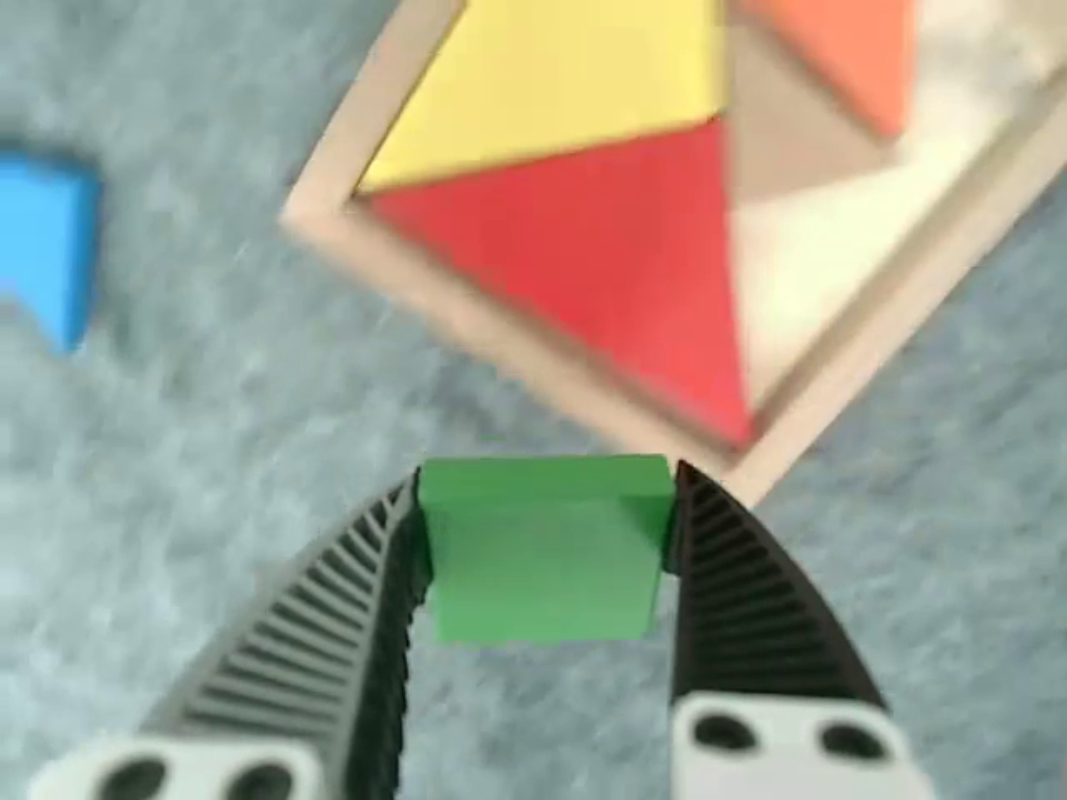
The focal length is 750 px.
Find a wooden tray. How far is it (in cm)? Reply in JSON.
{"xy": [485, 334], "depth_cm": 15.9}
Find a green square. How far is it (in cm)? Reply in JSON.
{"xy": [542, 559], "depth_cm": 12.3}
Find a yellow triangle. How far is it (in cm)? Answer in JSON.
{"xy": [551, 85], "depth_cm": 14.1}
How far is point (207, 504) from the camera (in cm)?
18.1
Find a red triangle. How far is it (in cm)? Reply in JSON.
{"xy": [617, 250], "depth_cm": 15.3}
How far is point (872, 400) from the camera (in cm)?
17.6
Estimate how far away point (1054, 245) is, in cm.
16.4
